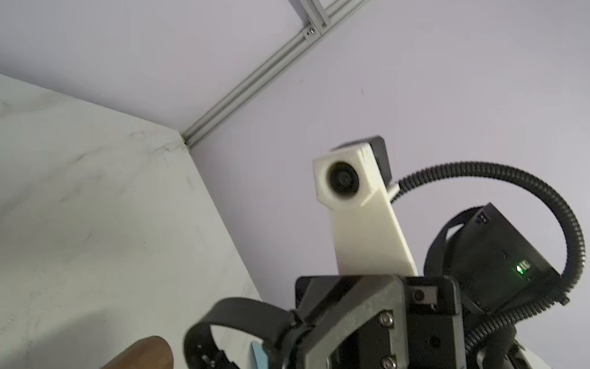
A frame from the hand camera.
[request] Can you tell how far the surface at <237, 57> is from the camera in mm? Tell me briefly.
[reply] Approximately 815 millimetres.
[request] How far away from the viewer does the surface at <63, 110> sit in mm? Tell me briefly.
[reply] About 593 millimetres.
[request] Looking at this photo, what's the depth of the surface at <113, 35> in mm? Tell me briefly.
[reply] Its depth is about 602 millimetres.
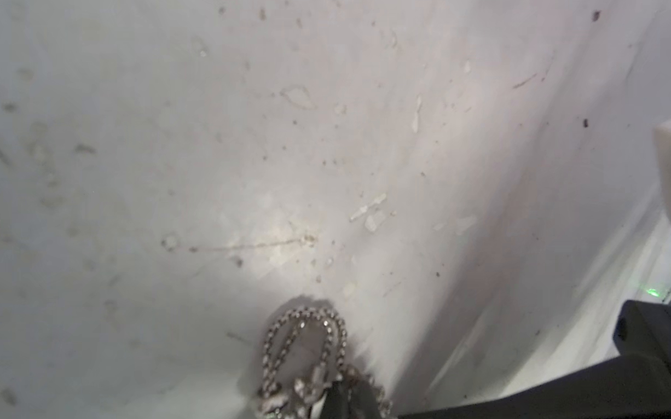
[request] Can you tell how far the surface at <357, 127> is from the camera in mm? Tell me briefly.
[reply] Approximately 85 millimetres.
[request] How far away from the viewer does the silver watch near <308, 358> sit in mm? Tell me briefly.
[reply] About 95 millimetres.
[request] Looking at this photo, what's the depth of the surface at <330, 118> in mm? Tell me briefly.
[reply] Its depth is about 81 millimetres.
